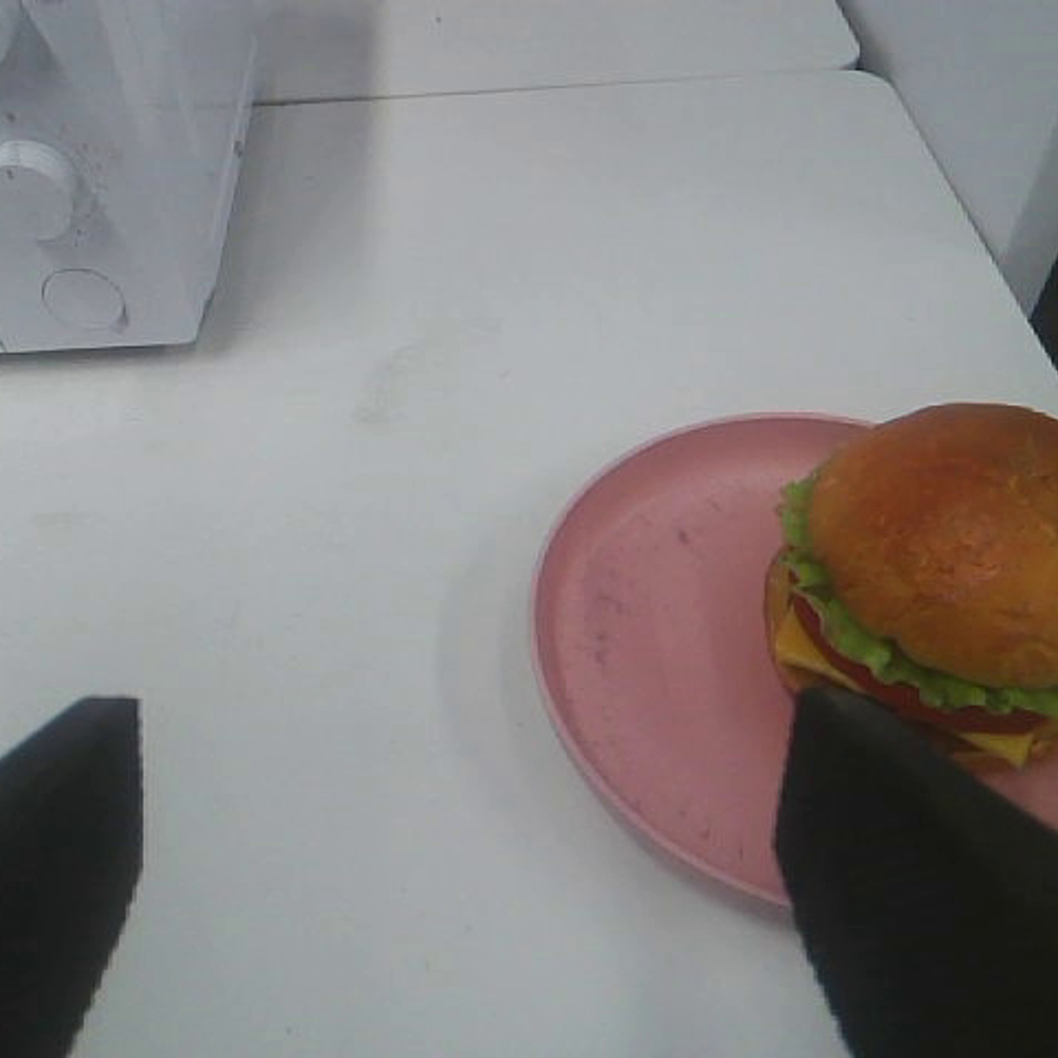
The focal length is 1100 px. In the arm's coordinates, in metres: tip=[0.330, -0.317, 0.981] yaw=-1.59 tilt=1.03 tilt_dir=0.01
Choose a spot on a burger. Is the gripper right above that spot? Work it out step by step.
Burger: pixel (979, 574)
Where the gripper would land: below the picture
Offset right in the picture ≈ 0.140 m
Offset up in the picture ≈ 0.119 m
Picture right, in the arm's axes = (cos(yaw), sin(yaw)) = (cos(-1.59), sin(-1.59)) = (-0.019, -1.000)
Picture up, in the arm's axes = (-sin(yaw), cos(yaw)) = (1.000, -0.019)
Move = offset right × picture right + offset up × picture up = 0.140 × (-0.019, -1.000) + 0.119 × (1.000, -0.019) = (0.116, -0.142) m
New position = tip + move = (0.330, -0.317) + (0.116, -0.142) = (0.446, -0.459) m
Length of the move = √(0.116² + (-0.142)²) = 0.183 m
Lined up (within 0.02 m)? 0.183 ≥ 0.02, so no
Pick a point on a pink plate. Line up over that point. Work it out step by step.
Pink plate: pixel (638, 642)
Where the gripper would land: below the picture
Offset right in the picture ≈ 0.061 m
Offset up in the picture ≈ 0.159 m
Picture right, in the arm's axes = (cos(yaw), sin(yaw)) = (cos(-1.59), sin(-1.59)) = (-0.019, -1.000)
Picture up, in the arm's axes = (-sin(yaw), cos(yaw)) = (1.000, -0.019)
Move = offset right × picture right + offset up × picture up = 0.061 × (-0.019, -1.000) + 0.159 × (1.000, -0.019) = (0.158, -0.064) m
New position = tip + move = (0.330, -0.317) + (0.158, -0.064) = (0.488, -0.381) m
Length of the move = √(0.158² + (-0.064)²) = 0.170 m
Lined up already (within 0.02 m)? 0.170 ≥ 0.02, so no
